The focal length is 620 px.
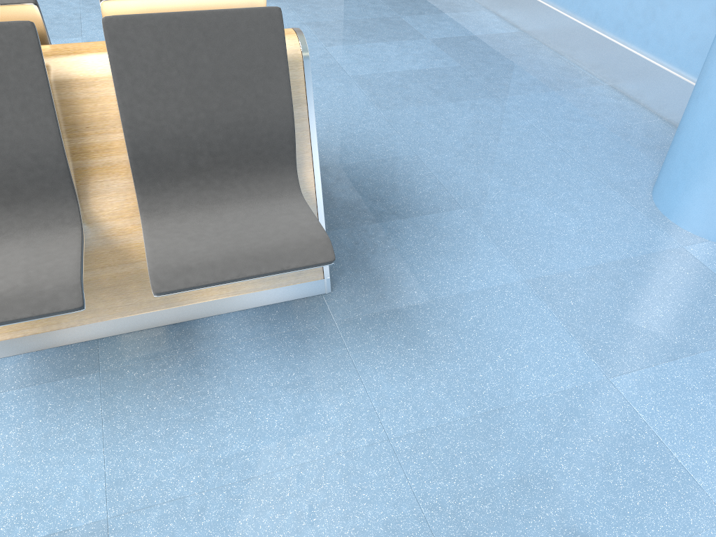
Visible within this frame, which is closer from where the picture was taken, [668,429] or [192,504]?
[192,504]

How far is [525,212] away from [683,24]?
156cm

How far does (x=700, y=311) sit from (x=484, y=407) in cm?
96

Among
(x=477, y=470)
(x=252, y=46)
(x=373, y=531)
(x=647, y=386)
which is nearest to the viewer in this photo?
(x=373, y=531)

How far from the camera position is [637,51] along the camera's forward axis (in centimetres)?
355

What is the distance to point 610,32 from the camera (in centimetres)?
374

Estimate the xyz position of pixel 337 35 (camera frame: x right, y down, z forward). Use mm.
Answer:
(-141, -1594, 4239)

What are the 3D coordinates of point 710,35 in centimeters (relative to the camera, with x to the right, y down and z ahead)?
(177, -117, 310)

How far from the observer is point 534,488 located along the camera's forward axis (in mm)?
1621

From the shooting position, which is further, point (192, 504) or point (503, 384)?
point (503, 384)

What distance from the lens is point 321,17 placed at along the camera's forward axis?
14.8 ft

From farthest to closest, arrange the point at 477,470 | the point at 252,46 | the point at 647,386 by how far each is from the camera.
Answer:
the point at 647,386 → the point at 252,46 → the point at 477,470

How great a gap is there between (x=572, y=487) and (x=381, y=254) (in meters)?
1.07

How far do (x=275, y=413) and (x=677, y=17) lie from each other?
2.99 m

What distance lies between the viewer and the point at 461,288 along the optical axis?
2.23m

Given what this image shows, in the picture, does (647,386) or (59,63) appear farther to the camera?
(647,386)

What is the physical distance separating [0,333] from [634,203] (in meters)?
2.50

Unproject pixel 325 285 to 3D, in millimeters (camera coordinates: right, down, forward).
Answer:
(-113, 60, 2164)

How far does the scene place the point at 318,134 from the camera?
3098 millimetres

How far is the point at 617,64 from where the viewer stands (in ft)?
12.1

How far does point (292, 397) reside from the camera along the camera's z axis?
181 centimetres

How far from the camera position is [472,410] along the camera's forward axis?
1.81 m

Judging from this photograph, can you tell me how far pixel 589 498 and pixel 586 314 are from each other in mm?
726
